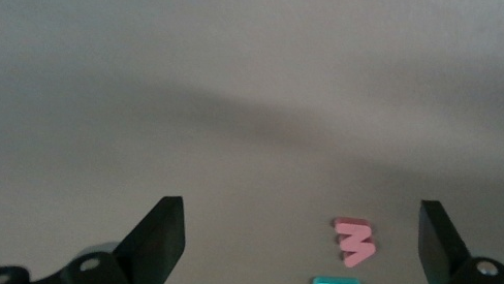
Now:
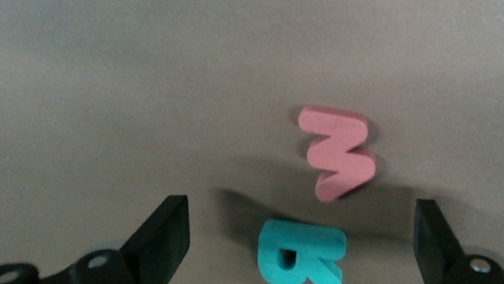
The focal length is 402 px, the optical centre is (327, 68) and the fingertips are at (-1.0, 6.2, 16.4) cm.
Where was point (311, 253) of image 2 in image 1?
out of view
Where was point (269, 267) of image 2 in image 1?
out of view
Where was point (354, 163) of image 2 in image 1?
[365, 247]
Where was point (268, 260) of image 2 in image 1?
out of view
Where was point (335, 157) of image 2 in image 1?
[354, 245]
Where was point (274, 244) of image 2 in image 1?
out of view
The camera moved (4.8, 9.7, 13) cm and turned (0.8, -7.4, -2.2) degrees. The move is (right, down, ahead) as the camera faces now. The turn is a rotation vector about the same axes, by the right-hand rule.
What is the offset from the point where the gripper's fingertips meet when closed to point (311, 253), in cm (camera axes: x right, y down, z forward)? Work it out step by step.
In image 1: out of view, so can't triangulate
Depth by eye: about 15.3 cm
Right of the camera = (x - centre x) * depth / focal length = (311 - 327) * 15.3 / 402 = -0.6 cm
Down from the camera = (y - centre y) * depth / focal length = (253 - 68) * 15.3 / 402 = 7.0 cm
From the fingertips = (right, down, depth) - fingertips = (-0.6, 7.0, 15.3) - (-1.0, 6.2, 16.4) = (0.4, 0.8, -1.1) cm
Is that point where the fingertips would close? yes
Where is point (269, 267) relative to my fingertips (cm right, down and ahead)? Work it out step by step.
In image 1: out of view, so can't triangulate
Depth by eye: about 15.5 cm
Right of the camera = (x - centre x) * depth / focal length = (269 - 327) * 15.5 / 402 = -2.2 cm
Down from the camera = (y - centre y) * depth / focal length = (267 - 68) * 15.5 / 402 = 7.7 cm
From the fingertips = (right, down, depth) - fingertips = (-2.2, 7.7, 15.5) - (-1.0, 6.2, 16.4) = (-1.2, 1.5, -0.9) cm
Is that point where the fingertips would close? maybe
